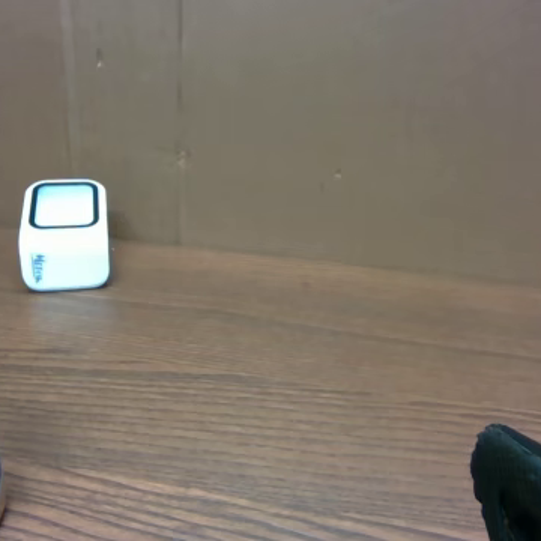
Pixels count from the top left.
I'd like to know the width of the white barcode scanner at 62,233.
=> ~8.7 cm
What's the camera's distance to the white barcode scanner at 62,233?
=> ~50.8 cm
